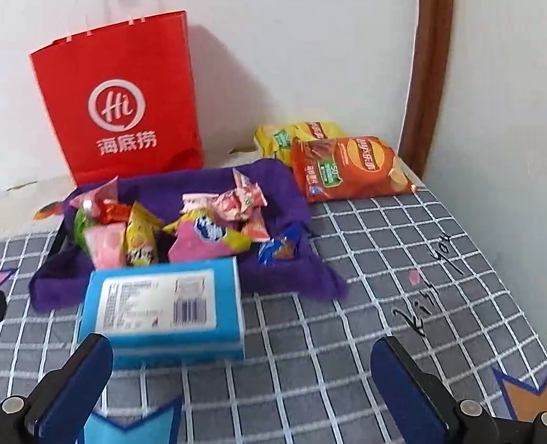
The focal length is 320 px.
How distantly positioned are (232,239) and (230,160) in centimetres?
25.3

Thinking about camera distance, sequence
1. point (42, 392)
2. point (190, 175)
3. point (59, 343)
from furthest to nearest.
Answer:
point (190, 175), point (59, 343), point (42, 392)

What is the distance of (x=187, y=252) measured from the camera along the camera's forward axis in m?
0.335

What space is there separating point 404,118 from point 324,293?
0.531m

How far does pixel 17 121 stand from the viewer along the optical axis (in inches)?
18.20

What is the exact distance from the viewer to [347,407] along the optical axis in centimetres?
25.8

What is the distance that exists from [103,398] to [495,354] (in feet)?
1.405

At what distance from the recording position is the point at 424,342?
0.309 meters

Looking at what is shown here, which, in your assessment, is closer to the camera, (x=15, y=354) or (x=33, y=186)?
(x=15, y=354)

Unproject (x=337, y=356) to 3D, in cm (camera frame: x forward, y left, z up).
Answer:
(30.1, -6.7, -13.4)

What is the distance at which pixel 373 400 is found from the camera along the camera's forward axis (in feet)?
0.863

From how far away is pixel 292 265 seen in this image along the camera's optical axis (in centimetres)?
34.9

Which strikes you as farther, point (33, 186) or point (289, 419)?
point (33, 186)

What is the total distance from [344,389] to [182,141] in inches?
16.00

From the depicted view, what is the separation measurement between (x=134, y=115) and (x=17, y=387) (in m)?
0.396

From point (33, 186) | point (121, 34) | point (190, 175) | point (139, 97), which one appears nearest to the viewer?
point (121, 34)

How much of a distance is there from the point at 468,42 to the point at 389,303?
1.708 ft

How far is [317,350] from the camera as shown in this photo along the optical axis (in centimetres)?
30.7

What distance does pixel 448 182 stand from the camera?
641 millimetres

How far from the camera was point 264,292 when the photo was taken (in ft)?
1.188

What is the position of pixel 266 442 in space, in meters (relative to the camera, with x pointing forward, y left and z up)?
(0.231, 0.002, -0.187)

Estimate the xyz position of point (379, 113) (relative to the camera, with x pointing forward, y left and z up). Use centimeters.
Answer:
(67.1, -23.8, 24.2)

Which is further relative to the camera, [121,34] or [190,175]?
[190,175]
